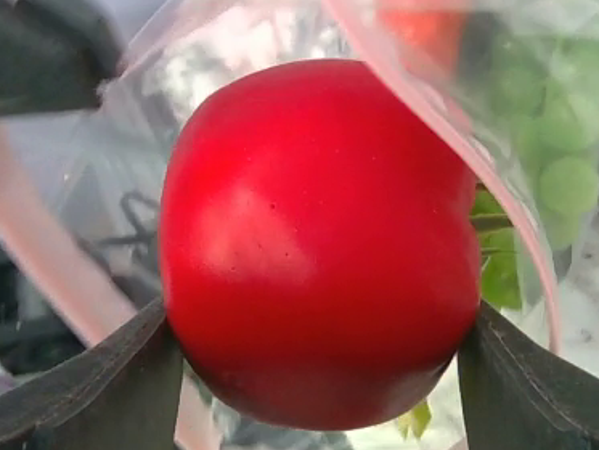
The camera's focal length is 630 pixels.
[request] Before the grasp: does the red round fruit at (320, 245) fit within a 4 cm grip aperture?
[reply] No
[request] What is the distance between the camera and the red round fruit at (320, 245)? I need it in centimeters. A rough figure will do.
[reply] 11
